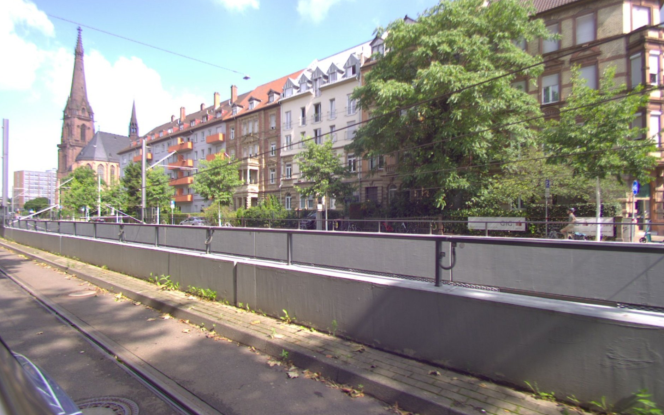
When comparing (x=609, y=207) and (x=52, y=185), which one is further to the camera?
(x=52, y=185)

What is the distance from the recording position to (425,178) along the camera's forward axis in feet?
78.3

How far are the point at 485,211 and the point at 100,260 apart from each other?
21435 millimetres

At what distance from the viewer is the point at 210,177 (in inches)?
1428

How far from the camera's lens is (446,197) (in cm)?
2510

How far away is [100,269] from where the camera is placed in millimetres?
8555

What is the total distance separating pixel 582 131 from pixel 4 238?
2986 centimetres

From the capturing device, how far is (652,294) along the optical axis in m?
8.08

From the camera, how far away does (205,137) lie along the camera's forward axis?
185 ft

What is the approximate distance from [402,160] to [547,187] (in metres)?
11.1

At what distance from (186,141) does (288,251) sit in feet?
172

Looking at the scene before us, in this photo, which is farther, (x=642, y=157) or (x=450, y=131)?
(x=450, y=131)

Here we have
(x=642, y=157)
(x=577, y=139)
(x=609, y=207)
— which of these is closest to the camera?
(x=642, y=157)

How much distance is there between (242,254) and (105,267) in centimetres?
960

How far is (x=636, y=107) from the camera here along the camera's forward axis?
584 inches

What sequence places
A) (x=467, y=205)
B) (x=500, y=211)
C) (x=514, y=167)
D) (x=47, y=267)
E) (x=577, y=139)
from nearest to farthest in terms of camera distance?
(x=47, y=267), (x=577, y=139), (x=514, y=167), (x=467, y=205), (x=500, y=211)

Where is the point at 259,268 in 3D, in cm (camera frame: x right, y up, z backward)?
(-351, -291, -1708)

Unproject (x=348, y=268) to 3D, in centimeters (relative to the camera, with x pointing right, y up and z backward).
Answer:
(62, -230, -1355)

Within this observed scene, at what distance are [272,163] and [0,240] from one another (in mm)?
28913

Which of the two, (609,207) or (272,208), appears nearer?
(609,207)

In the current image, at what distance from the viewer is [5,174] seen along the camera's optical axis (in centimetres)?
2070

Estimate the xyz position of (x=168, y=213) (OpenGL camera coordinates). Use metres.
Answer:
(-25.66, -1.00, -54.78)

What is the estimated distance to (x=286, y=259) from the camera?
15896 millimetres
